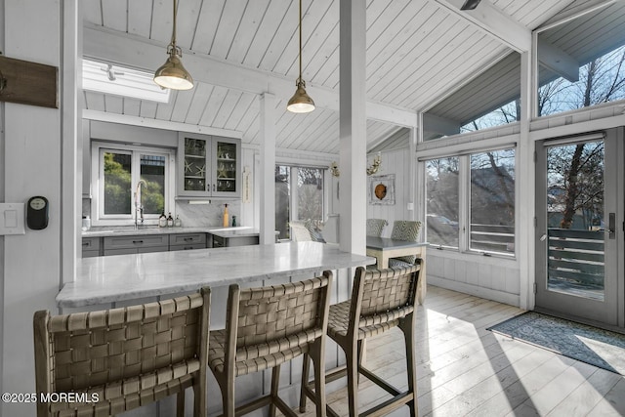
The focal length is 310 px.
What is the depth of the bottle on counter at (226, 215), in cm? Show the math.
Edges: (226, 203), (225, 227)
Actual span ≈ 39.6 cm
Span in the image = √((226 - 225)² + (227 - 203)²) = 24 px
Depth = focal length · actual span / span in the image = 310 · 39.6 / 24 = 511.5 cm
